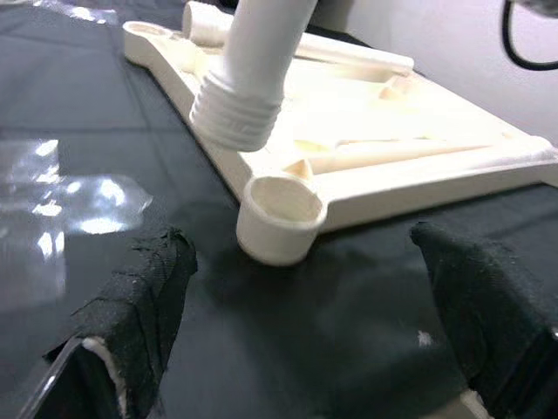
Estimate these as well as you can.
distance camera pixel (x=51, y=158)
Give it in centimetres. 23.9 cm
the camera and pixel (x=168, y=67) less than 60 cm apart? yes
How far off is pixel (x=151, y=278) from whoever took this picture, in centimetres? 7.1 cm
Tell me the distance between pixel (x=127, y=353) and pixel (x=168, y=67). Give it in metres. 0.331 m
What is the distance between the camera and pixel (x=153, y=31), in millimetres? 388 mm
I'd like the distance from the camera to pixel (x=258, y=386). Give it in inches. 6.2 in
